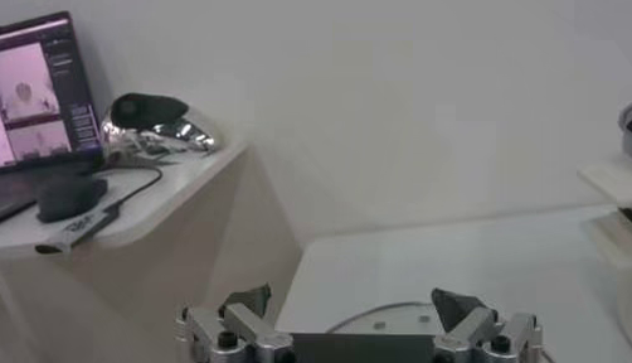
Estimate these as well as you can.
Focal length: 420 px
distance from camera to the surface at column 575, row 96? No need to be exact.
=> approx. 24in
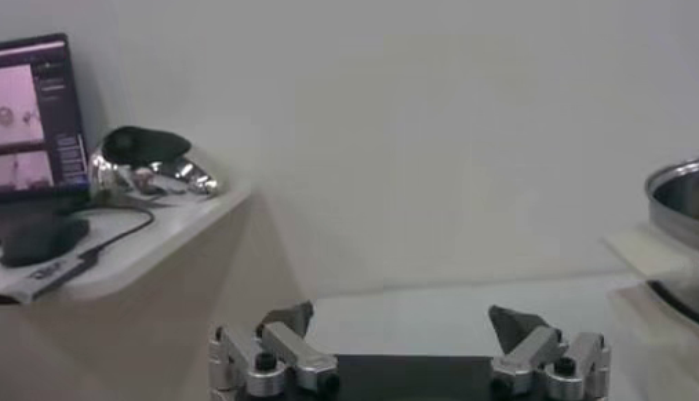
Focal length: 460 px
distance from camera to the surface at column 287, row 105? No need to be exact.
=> approx. 27in
